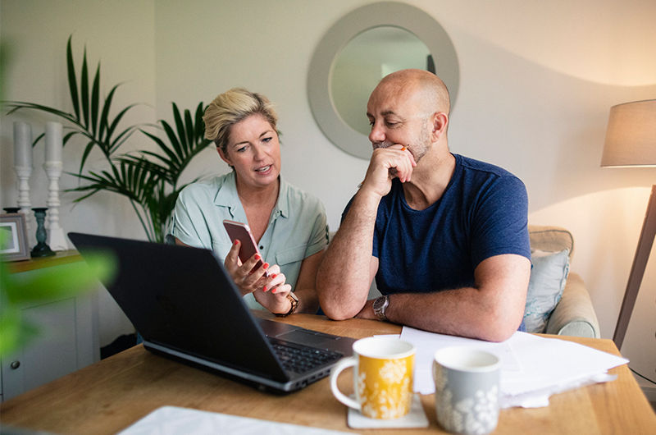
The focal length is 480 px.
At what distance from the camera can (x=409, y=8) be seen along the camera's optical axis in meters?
2.55

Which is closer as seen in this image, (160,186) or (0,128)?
(0,128)

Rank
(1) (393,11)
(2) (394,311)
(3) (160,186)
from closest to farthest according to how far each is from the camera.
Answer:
1. (2) (394,311)
2. (1) (393,11)
3. (3) (160,186)

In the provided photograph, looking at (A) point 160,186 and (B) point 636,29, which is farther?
(A) point 160,186

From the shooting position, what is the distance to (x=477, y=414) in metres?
0.59

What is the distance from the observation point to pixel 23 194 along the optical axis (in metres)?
2.13

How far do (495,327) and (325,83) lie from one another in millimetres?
2036

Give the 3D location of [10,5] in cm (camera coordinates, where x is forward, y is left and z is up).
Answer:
(218, 144, 96)

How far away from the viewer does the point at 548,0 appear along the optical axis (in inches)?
92.5

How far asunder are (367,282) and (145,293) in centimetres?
67

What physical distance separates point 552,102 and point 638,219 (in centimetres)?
69

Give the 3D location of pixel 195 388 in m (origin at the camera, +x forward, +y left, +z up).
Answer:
(0.77, 0.21, -0.27)

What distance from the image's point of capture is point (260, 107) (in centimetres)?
176

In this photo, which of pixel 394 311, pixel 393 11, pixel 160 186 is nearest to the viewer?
pixel 394 311

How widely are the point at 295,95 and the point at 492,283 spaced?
2.03 m

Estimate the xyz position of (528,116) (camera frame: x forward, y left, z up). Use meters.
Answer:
(2.41, -1.00, 0.50)

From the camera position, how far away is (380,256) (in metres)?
1.47

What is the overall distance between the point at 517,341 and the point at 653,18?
2.03m

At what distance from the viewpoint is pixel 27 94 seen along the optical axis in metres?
2.29

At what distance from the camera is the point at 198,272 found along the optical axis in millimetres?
660

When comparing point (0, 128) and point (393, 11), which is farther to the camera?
point (393, 11)

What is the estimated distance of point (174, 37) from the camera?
310 centimetres

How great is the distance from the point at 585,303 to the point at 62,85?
2.62m
